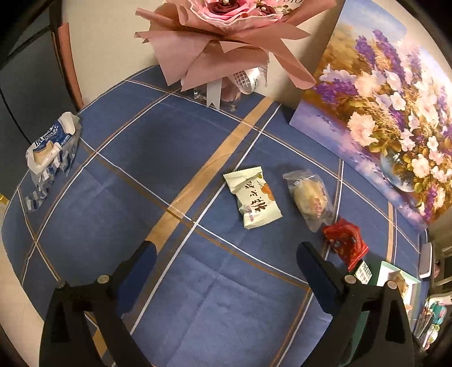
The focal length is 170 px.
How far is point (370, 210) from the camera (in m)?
0.291
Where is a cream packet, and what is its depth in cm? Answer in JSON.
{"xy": [253, 199], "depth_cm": 23.8}
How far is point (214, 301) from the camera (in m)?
0.186
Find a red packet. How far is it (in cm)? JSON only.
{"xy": [346, 243], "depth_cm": 20.7}
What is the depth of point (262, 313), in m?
0.185
